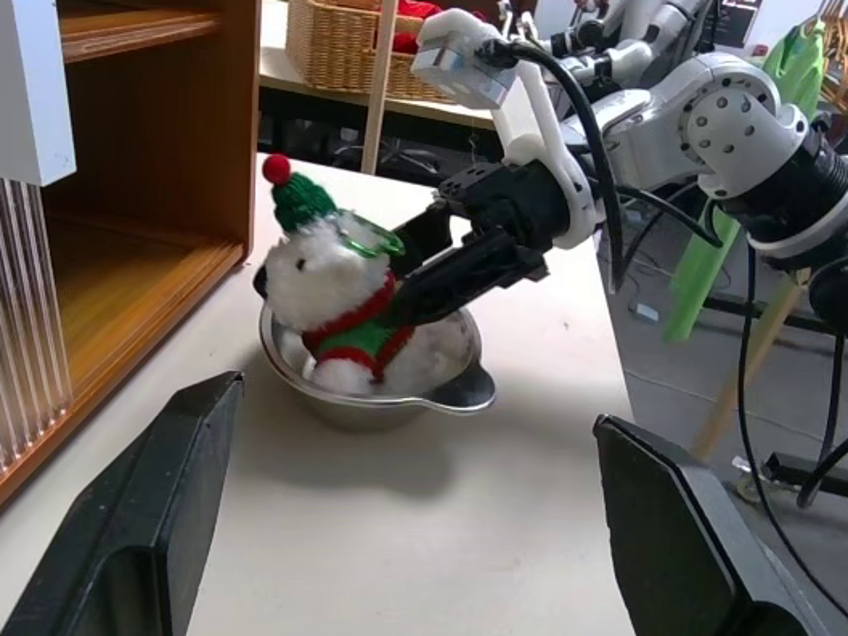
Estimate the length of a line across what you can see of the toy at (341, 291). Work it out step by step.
Real size ≈ 12.2 cm
Endpoints: (273, 191), (412, 394)
Apparent size = √((412 − 273)² + (394 − 191)²) = 246 px
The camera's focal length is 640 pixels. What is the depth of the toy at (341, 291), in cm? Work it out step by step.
Distance = focal length × real size / apparent size = 640 × 12.2 / 246 = 31.7 cm
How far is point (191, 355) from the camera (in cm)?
36.3
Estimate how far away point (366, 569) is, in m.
0.258
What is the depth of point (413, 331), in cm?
33.2
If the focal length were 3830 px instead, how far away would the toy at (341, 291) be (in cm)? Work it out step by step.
Distance = focal length × real size / apparent size = 3830 × 12.2 / 246 = 189.9 cm
